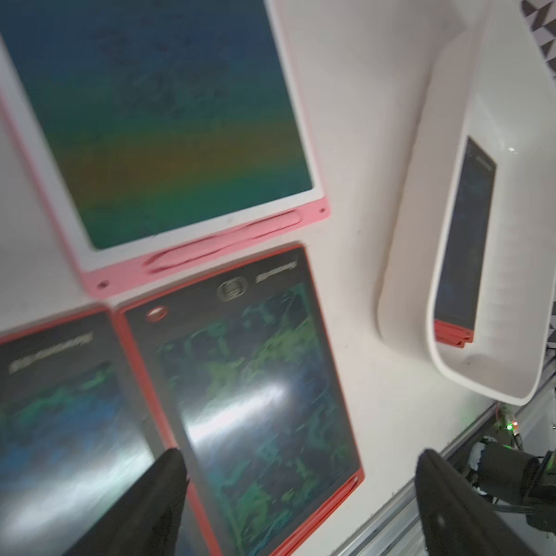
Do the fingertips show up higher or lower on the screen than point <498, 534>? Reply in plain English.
In the picture, the fingertips appear higher than point <498, 534>.

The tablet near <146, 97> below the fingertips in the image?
No.

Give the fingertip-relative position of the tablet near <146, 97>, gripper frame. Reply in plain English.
The TCP reaches the tablet near <146, 97> after a tool-frame translation of 82 mm to the left, 103 mm up and 158 mm forward.

